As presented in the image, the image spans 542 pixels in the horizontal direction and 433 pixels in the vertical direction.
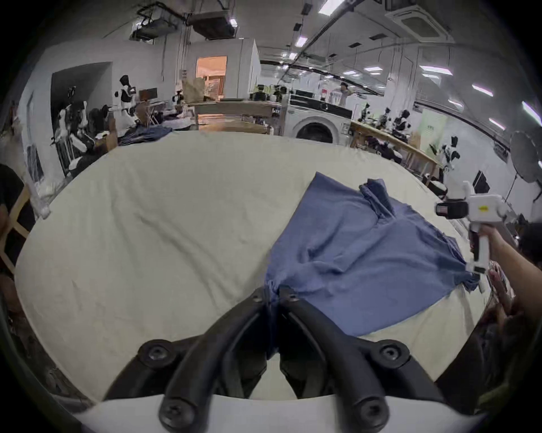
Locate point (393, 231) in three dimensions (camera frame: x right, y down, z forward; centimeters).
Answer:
(28.3, 3.3, 30.4)

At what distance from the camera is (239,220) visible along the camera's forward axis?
28.8cm

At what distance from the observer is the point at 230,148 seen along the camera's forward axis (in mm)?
579

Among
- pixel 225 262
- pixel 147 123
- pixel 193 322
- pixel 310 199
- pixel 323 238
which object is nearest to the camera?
pixel 193 322

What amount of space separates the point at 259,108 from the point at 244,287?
1.42 m

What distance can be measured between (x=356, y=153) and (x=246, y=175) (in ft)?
2.57

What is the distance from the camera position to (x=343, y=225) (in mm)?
301

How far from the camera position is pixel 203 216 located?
280mm

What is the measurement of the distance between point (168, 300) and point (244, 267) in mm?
114

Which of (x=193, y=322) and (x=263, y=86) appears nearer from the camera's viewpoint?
(x=193, y=322)

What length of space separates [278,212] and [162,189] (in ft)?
0.92

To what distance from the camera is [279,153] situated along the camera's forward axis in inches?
23.42

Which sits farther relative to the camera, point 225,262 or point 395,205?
point 395,205

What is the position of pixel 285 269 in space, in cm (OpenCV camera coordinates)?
(1.7, 6.2, 18.3)

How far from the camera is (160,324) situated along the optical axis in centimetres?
13.5

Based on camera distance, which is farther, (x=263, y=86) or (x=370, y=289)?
(x=263, y=86)

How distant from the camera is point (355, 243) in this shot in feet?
0.86

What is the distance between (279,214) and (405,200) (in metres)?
0.53

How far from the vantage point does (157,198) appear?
0.30 metres

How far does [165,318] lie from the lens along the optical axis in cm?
14.3

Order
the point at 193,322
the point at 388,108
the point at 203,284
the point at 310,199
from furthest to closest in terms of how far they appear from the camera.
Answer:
1. the point at 388,108
2. the point at 310,199
3. the point at 203,284
4. the point at 193,322

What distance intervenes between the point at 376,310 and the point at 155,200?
17.08 inches

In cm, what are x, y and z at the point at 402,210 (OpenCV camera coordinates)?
(39.9, -2.0, 38.3)
